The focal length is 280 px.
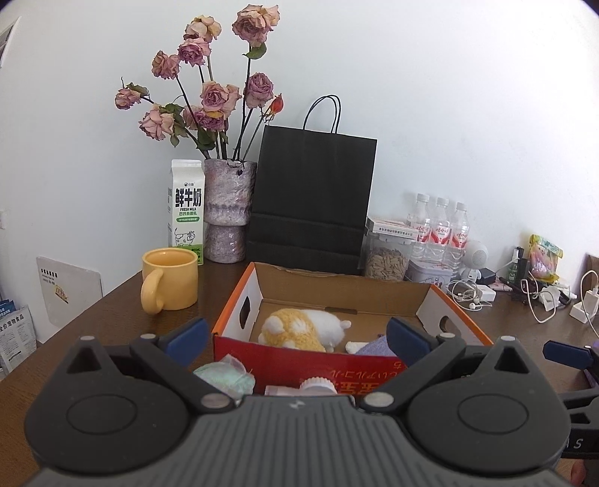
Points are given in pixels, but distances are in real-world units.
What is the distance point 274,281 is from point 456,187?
570mm

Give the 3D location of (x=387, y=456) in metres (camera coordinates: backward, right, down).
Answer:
(-0.040, 0.017, 0.039)

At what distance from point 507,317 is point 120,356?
70.6 cm

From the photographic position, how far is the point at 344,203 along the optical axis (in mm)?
594

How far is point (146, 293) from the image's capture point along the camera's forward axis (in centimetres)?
34.2

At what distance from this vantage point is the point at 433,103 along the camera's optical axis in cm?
61.8

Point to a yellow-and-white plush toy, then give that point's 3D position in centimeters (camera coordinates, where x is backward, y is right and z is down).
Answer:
[300, 328], at (-30.3, 0.2, 8.7)

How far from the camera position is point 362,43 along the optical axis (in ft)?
1.917

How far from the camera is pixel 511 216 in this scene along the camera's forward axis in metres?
0.682

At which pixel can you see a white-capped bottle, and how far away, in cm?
[316,386], 24.3 cm

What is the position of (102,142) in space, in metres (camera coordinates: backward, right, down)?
(-0.680, -0.623, -0.343)

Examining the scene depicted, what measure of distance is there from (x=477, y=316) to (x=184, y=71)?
0.964 metres

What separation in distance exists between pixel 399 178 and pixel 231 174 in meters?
0.422

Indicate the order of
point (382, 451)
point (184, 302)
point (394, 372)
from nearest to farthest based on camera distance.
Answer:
point (382, 451)
point (394, 372)
point (184, 302)

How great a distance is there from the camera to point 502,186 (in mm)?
662

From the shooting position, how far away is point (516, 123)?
60.5 centimetres

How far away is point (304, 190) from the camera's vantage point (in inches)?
23.51

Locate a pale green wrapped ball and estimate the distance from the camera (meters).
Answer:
(225,378), 0.216 meters

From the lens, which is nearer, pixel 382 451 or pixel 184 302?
pixel 382 451

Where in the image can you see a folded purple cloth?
[374,347]

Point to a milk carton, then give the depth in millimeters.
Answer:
(186, 208), 556 millimeters

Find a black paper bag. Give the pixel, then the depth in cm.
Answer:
(311, 202), 60.1 cm

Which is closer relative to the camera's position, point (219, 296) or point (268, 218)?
point (219, 296)
